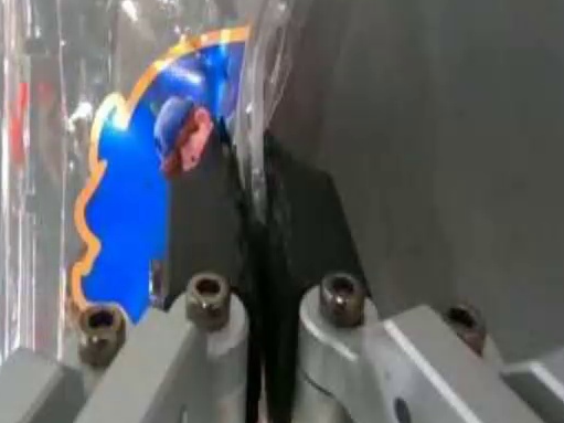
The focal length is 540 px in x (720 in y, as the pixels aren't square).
1. The spot at column 536, row 330 — depth? Report lengths in cm. Answer in a sentence.
The picture puts the spot at column 536, row 330 at a depth of 12.4 centimetres.
2. Give me the depth of the spot at column 457, row 361. Report lengths in cm. Answer in a sentence.
The camera sees the spot at column 457, row 361 at a depth of 7.9 centimetres.
3. Camera distance of the spot at column 21, row 273? Report lengths in cm. Answer in a sentence.
In this image, the depth of the spot at column 21, row 273 is roughly 17.5 centimetres.
4. From the camera's point of view, is the spot at column 383, row 394 or the spot at column 459, row 256 farther away? Answer in a sentence.
Checking the spot at column 459, row 256 against the spot at column 383, row 394, the farther from the camera turns out to be the spot at column 459, row 256.
5. distance from camera to the spot at column 0, row 70? Report lengths in cm. Answer in a sentence.
The distance from the camera to the spot at column 0, row 70 is 18.4 centimetres.
6. Tell me the distance from the viewpoint to the spot at column 59, row 119. Report lengths in cm. Answer in a sentence.
The distance from the camera to the spot at column 59, row 119 is 17.0 centimetres.
